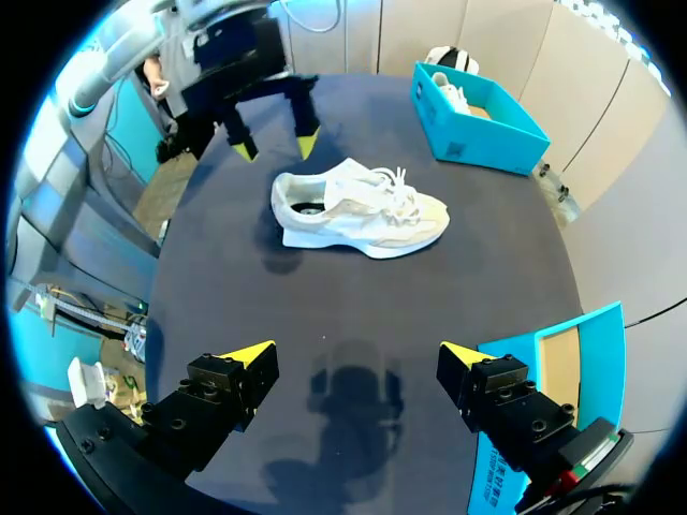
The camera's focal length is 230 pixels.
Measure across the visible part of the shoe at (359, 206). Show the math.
True size ~ 12.3 cm
Opposite edges: (354, 247), (365, 168)
Size in the image = sqrt((365 - 354)**2 + (247 - 168)**2) = 80 px
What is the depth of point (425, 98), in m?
0.467
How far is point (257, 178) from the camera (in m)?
0.444
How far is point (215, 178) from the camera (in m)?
0.450
